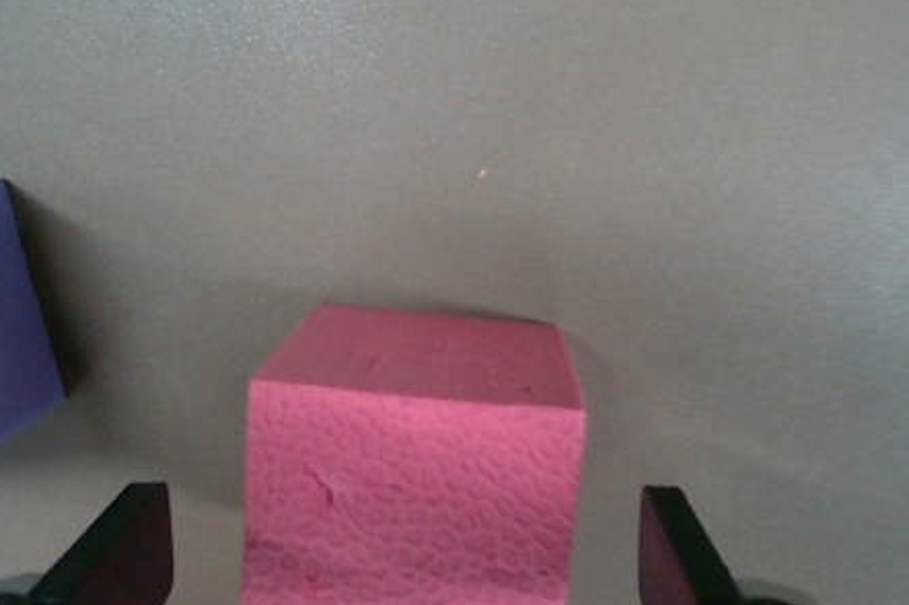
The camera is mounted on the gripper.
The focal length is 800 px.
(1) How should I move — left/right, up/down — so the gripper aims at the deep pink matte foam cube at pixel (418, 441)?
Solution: Jog 0.4 centimetres right and 2.7 centimetres up.
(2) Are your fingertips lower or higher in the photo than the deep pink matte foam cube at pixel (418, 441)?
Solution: In the photo, the fingertips appear lower than the deep pink matte foam cube at pixel (418, 441).
